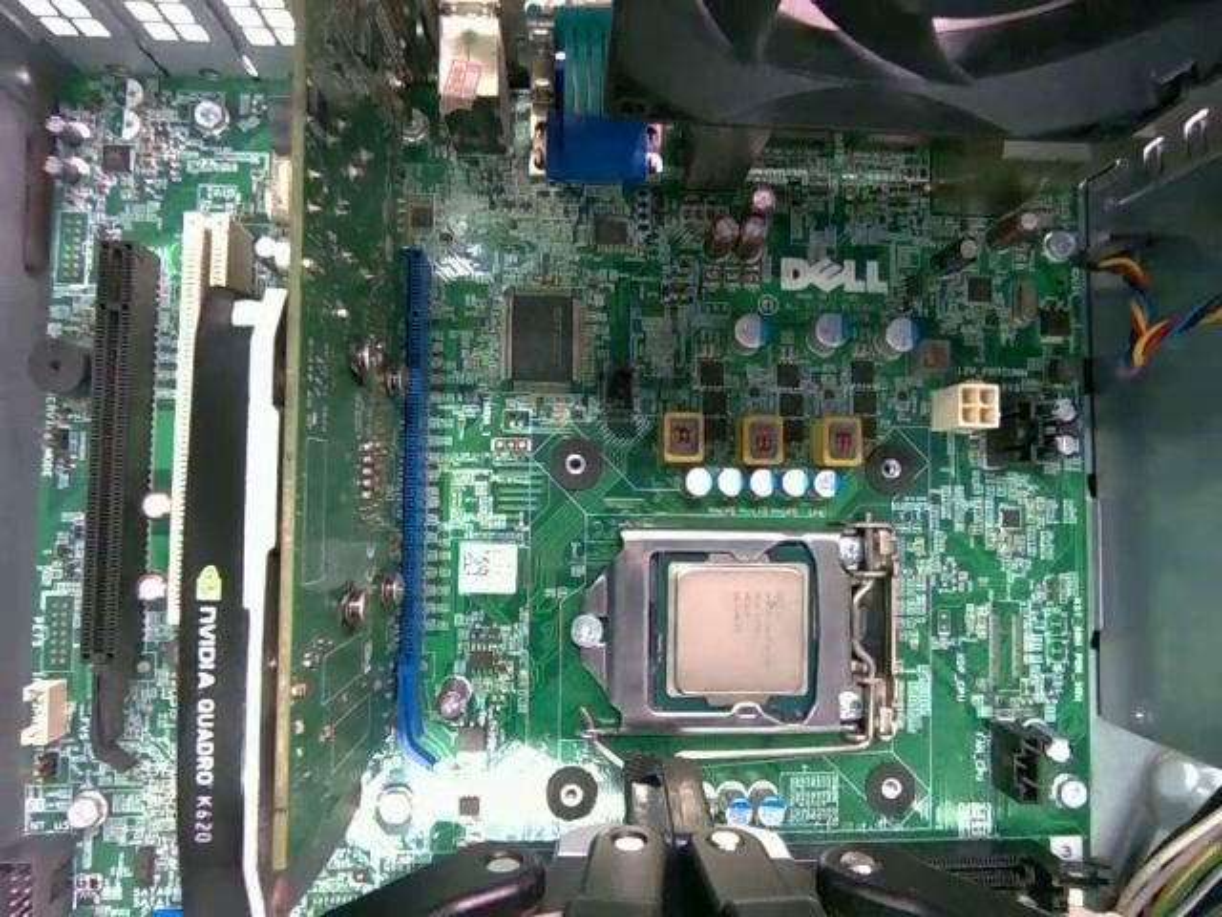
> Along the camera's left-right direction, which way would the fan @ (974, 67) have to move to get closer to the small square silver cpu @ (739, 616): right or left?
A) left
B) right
A
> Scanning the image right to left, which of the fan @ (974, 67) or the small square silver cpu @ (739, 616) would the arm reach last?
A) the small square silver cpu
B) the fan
A
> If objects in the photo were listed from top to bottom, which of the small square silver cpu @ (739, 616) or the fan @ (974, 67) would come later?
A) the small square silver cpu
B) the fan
A
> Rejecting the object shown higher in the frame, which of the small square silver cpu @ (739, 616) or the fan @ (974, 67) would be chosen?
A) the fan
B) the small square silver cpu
B
